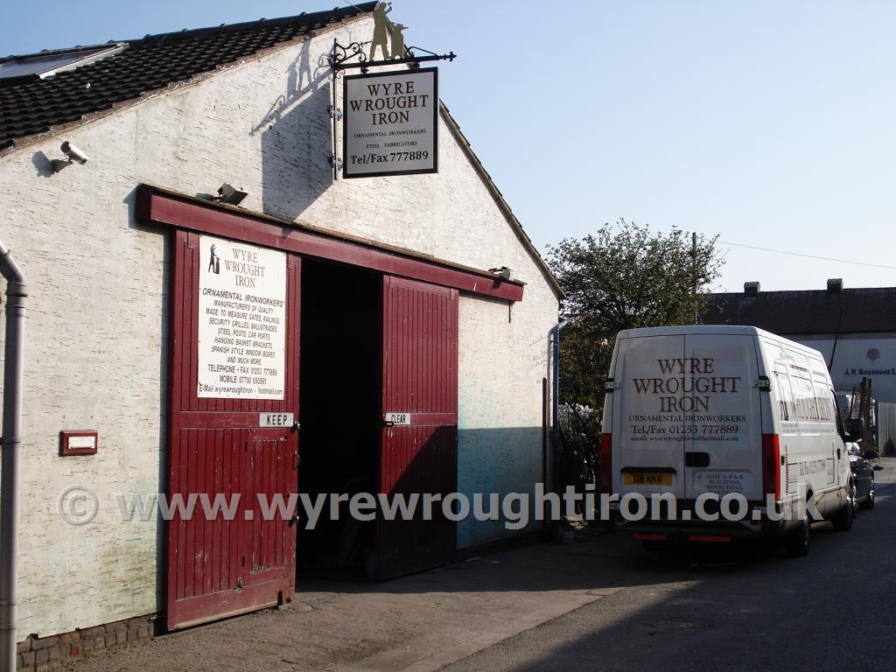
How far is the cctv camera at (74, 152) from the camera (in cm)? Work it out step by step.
Edges: (61, 144), (86, 163)
Real span ≈ 23.2 cm
Span in pixels = √((86 − 61)² + (163 − 144)²) = 31 px
Focal length ≈ 960 px
Distance = focal length × real span / span in pixels = 960 × 23.2 / 31 = 718.5 cm
